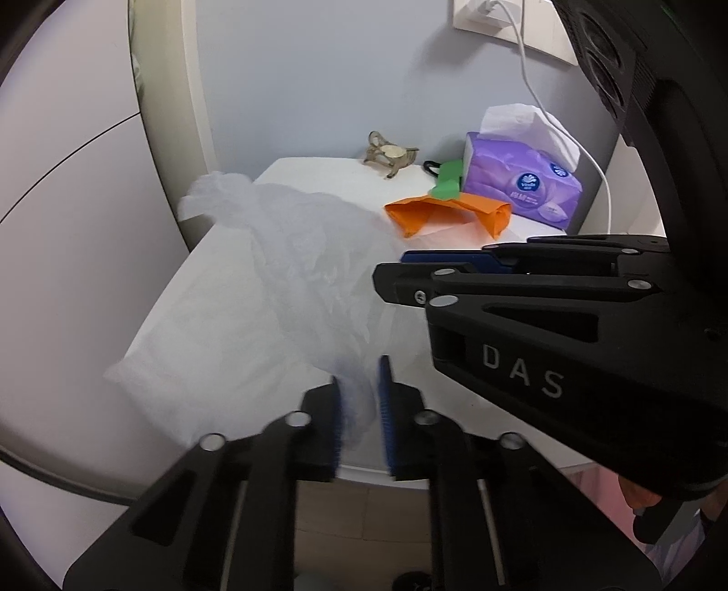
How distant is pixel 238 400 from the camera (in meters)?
0.134

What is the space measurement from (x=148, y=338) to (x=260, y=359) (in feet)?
0.318

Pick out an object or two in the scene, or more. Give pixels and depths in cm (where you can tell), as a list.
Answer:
- small white table (328, 177): 30.5 cm
- white cable (550, 119)
- thin translucent white plastic bag (300, 273)

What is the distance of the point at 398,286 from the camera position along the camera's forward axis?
0.372 feet

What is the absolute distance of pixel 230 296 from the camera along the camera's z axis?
0.603ft

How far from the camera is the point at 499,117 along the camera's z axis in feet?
0.740

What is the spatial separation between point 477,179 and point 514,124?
0.263 feet

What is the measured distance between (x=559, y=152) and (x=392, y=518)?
2.389 ft

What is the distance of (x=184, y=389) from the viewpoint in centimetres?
13.5

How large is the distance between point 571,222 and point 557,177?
0.645 ft

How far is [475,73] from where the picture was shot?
238 millimetres

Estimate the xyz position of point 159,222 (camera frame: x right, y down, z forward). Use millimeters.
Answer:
(-292, -106, 319)

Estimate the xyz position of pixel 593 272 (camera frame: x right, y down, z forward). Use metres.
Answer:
(0.086, -0.008, 0.077)

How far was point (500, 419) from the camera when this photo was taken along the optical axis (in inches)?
5.15

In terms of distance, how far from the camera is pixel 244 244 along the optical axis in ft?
0.727

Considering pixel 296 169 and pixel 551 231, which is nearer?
pixel 551 231

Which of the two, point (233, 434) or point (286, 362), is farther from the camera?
point (286, 362)

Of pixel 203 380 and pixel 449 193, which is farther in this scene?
pixel 449 193
